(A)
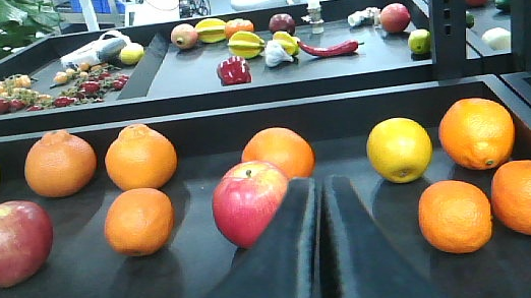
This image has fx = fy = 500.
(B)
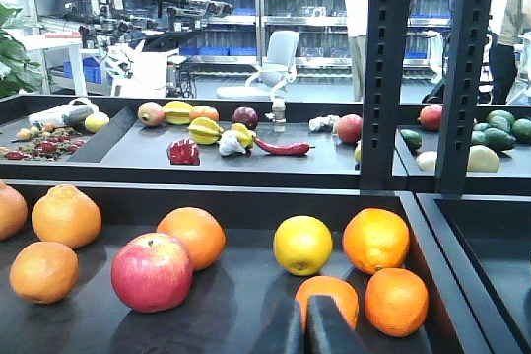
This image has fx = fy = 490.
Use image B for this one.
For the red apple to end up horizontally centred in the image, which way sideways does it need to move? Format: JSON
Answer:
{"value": "right"}
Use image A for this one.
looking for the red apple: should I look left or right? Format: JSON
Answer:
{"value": "left"}
